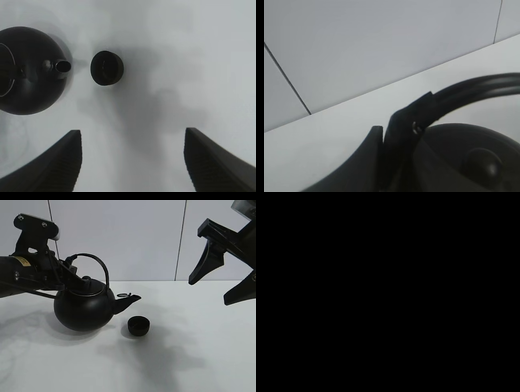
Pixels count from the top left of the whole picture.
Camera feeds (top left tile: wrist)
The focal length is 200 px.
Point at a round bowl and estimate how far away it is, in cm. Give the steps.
Position in the image: (106, 68)
Endpoints: (107, 51), (107, 85)
Apparent span = 85 - 51 = 34 px
Actual span ~ 4.9 cm
Depth = focal length * actual span / apparent span = 200 * 4.9 / 34 = 28.8 cm
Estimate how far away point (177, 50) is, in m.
0.271
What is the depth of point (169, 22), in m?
0.276
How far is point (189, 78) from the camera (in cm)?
26.5
